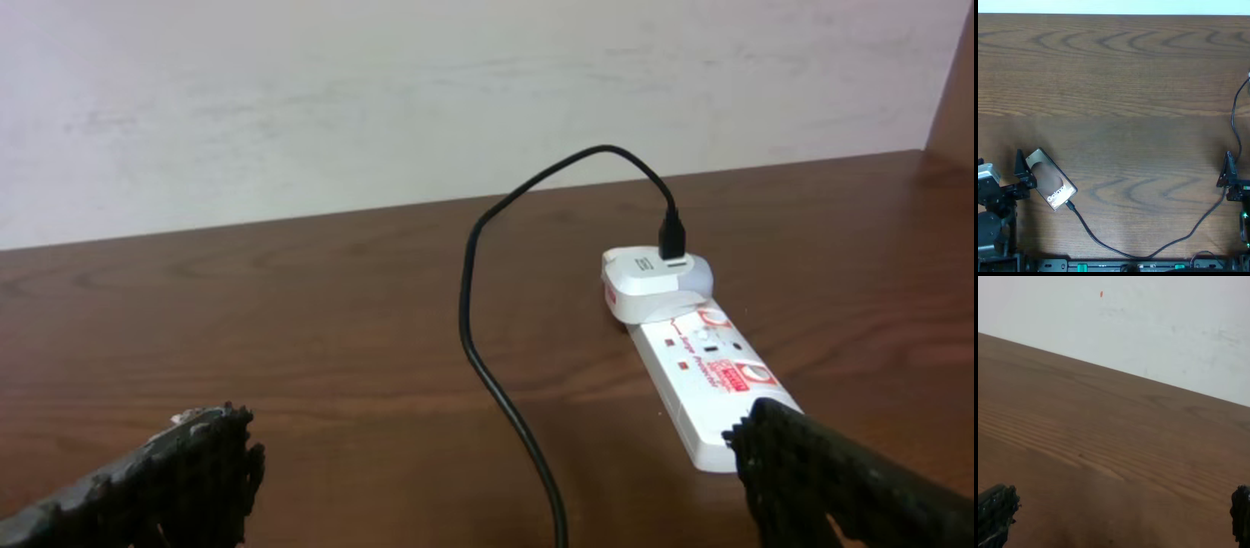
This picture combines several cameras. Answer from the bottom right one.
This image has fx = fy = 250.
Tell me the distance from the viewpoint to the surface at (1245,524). Approx. 0.085 meters.
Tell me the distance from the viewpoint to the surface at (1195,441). Approx. 0.424 meters.
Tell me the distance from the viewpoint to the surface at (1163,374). Approx. 0.603 meters.
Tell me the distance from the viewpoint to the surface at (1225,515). Approx. 0.301 meters.
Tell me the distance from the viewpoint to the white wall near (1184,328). Approx. 0.541 meters.
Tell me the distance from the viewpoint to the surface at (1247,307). Approx. 0.493 meters.
